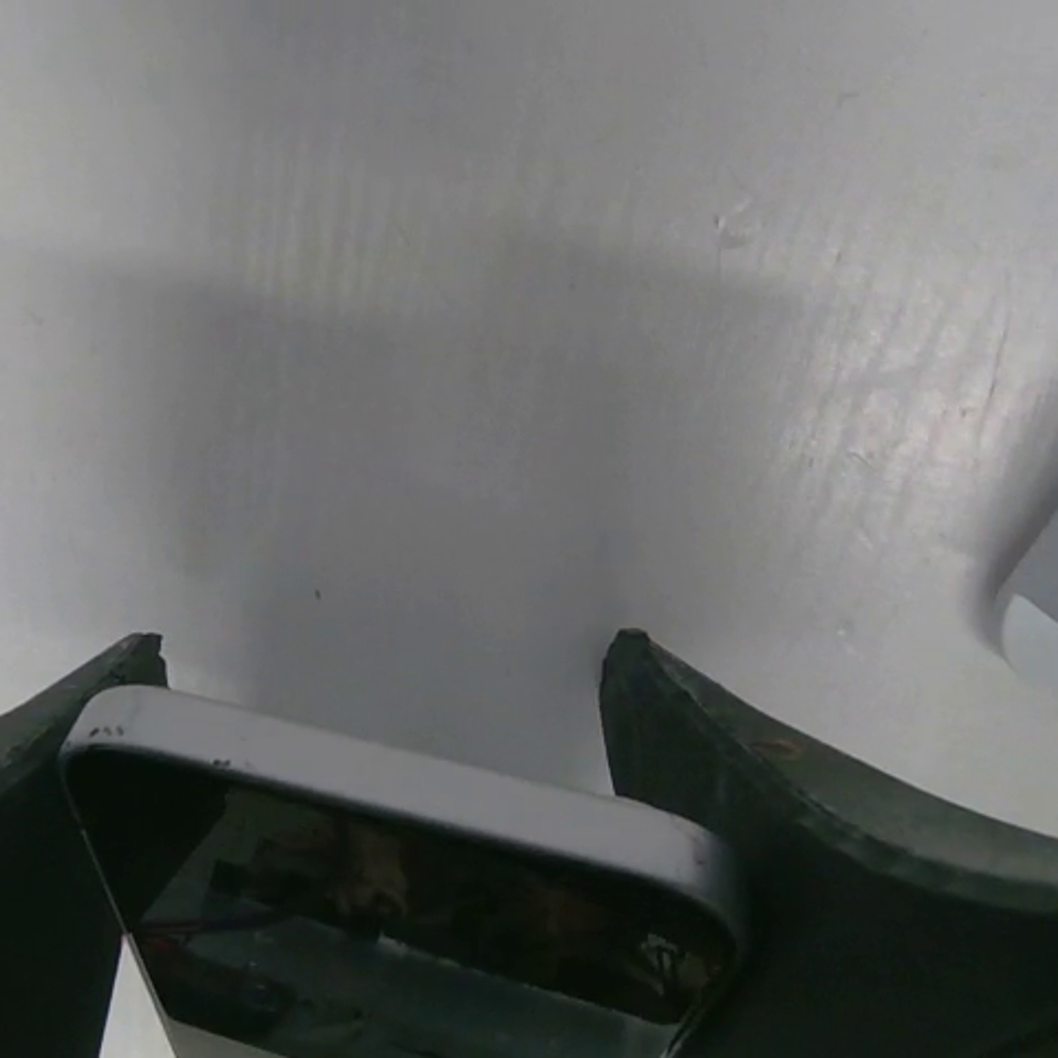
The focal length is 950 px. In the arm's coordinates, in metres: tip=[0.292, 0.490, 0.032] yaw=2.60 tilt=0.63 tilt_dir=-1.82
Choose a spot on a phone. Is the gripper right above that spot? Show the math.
Phone: pixel (384, 902)
Going straight down, the gripper lands at: (394, 651)
Offset right in the image: about 0.012 m
Offset up in the image: about -0.001 m
Image right, in the arm's axes = (cos(yaw), sin(yaw)) = (cos(2.60), sin(2.60)) = (-0.857, 0.516)
Image up, in the arm's axes = (-sin(yaw), cos(yaw)) = (-0.516, -0.857)
Move = offset right * image right + offset up * image up = 0.012 * (-0.857, 0.516) + (-0.001) * (-0.516, -0.857) = (-0.010, 0.007) m
Target = tip + move = (0.292, 0.490) + (-0.010, 0.007) = (0.282, 0.497) m
Distance to move = sqrt((-0.010)^2 + 0.007^2) = 0.012 m
Lined up (within 0.02 m)? 0.012 < 0.02, so yes
